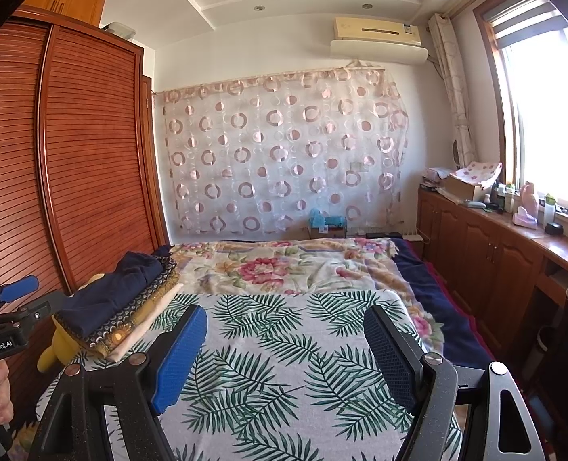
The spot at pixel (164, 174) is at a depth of 7.2 feet.
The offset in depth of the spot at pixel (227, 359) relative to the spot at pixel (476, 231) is -2.9 feet.
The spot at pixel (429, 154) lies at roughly 6.4 feet from the camera.
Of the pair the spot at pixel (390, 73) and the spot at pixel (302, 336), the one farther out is the spot at pixel (390, 73).
